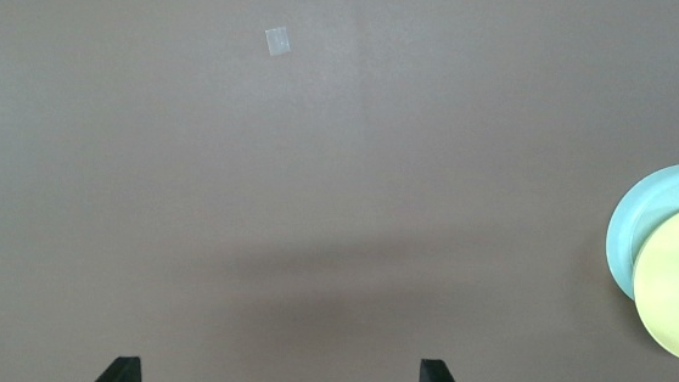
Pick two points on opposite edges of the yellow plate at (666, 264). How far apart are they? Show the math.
Physical span: about 13.5 cm
Edge pixels: (665, 222), (665, 347)
Span in the image = 347 - 222 = 125 px
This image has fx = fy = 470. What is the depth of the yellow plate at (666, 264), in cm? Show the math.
Depth = focal length * physical span / span in the image = 470 * 13.5 / 125 = 50.8 cm
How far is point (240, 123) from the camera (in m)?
0.557
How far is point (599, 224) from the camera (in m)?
0.552
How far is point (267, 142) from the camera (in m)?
0.558
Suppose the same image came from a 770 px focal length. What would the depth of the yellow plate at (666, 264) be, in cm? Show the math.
Depth = focal length * physical span / span in the image = 770 * 13.5 / 125 = 83.2 cm
